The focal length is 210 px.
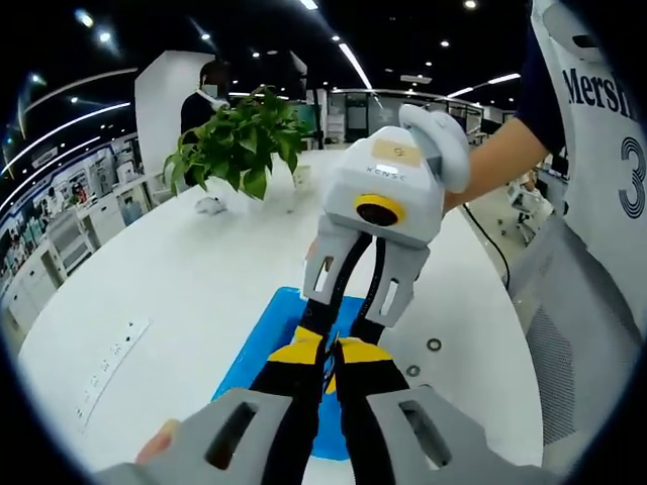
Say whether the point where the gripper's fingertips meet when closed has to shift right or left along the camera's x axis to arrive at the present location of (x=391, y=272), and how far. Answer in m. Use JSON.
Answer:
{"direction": "right", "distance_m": 0.042}

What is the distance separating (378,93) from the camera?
4987 mm

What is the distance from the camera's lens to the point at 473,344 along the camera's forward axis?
20.6 centimetres

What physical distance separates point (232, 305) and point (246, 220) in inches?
11.96

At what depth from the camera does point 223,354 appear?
0.22m

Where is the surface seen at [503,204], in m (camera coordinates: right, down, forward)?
(2.986, -0.655, 2.651)

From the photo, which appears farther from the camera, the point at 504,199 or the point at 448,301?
the point at 504,199

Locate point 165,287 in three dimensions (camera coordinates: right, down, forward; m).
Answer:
(-0.310, 0.084, 0.314)

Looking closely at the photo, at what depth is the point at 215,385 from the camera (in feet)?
0.58

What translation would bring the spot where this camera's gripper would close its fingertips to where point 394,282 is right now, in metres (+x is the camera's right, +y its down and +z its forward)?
(0.045, -0.031, 0.030)

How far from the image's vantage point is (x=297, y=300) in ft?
0.82

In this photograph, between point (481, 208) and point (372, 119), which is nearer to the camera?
point (481, 208)

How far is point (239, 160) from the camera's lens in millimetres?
436

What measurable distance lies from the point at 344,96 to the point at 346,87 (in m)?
0.32

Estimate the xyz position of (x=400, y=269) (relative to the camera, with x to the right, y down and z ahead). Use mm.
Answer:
(52, 19, 145)

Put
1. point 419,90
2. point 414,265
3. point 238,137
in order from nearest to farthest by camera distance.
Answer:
point 414,265 < point 238,137 < point 419,90

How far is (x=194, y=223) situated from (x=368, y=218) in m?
0.60

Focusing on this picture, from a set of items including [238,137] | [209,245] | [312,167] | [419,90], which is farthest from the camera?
[419,90]

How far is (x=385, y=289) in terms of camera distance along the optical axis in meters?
0.14

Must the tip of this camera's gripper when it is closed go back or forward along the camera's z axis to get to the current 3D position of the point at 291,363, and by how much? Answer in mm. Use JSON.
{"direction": "back", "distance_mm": 32}

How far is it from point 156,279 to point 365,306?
1.407 feet

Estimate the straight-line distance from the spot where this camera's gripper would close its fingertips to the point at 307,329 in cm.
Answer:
3.4

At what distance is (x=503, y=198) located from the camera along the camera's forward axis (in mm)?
2894

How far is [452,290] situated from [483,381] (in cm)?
16.2

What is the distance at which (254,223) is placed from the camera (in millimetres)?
521

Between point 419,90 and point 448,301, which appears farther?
point 419,90

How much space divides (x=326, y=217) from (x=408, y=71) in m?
6.09
